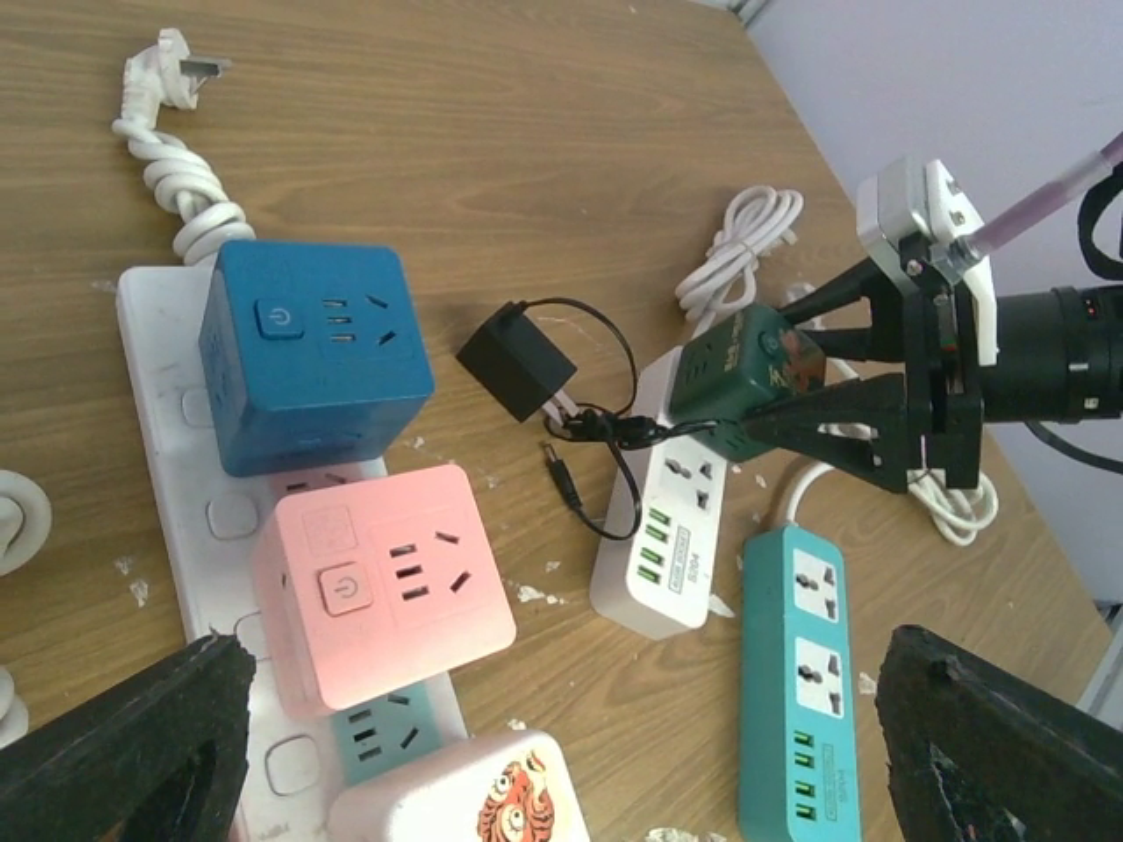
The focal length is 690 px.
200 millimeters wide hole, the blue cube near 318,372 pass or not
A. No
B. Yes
B.
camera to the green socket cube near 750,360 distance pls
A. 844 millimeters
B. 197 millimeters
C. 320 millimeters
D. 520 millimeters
C.
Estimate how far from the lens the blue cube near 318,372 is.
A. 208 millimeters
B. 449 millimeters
A.
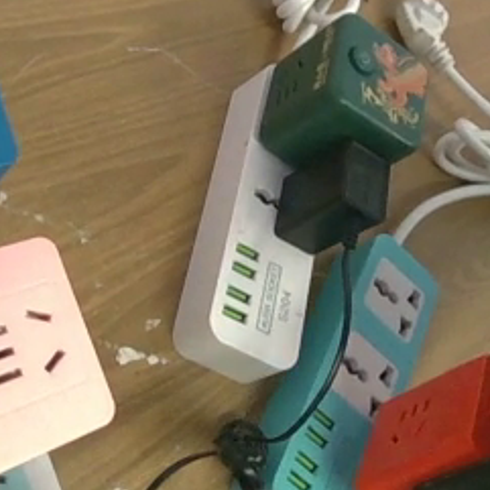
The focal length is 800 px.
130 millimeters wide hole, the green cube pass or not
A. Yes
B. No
A.
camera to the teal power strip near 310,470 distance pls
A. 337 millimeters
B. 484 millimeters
A.
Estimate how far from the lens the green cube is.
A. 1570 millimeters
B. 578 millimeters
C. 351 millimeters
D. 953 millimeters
C.
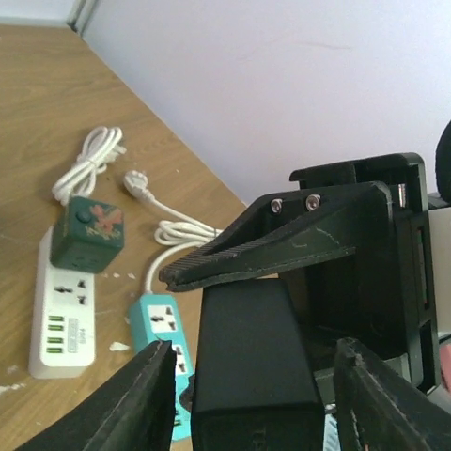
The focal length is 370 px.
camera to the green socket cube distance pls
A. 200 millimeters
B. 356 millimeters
B.
